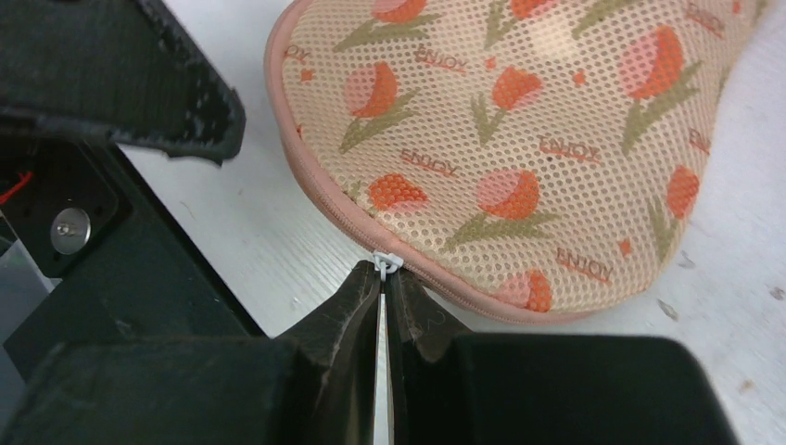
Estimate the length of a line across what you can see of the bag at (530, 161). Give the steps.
True span ≈ 16.1 cm
Edges: (289, 161), (706, 161)
Span in the image = 706 - 289 = 417 px
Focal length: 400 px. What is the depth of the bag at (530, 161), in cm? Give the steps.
Distance = focal length · true span / span in the image = 400 · 16.1 / 417 = 15.4 cm
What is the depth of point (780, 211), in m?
0.179
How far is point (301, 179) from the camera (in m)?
0.143
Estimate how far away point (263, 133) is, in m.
0.241
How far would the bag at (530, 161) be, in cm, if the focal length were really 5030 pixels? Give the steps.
Distance = focal length · true span / span in the image = 5030 · 16.1 / 417 = 194.2 cm
